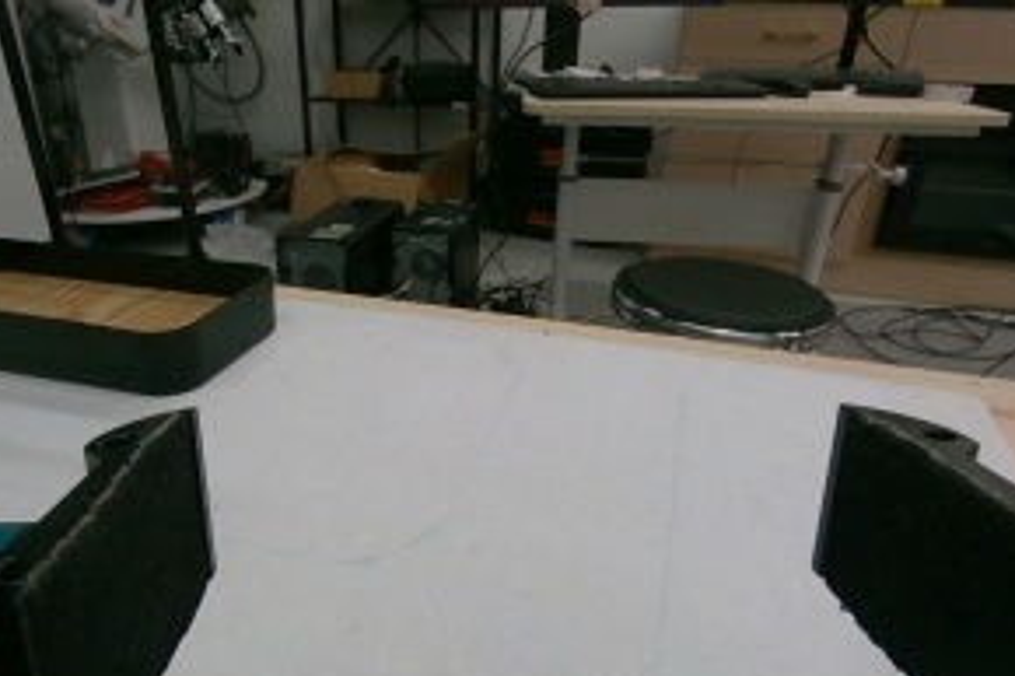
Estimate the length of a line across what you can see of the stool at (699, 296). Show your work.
Real size ≈ 29.8 cm
Opposite edges: (613, 284), (832, 315)
Apparent size = √((832 − 613)² + (315 − 284)²) = 221 px
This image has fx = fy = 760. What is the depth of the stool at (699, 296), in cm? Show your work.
Distance from the camera = focal length × real size / apparent size = 760 × 29.8 / 221 = 102.5 cm
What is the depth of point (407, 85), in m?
2.85
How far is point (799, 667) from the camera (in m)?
0.20
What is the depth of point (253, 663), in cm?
19.5
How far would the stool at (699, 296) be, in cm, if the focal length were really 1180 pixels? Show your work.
Distance from the camera = focal length × real size / apparent size = 1180 × 29.8 / 221 = 159.1 cm
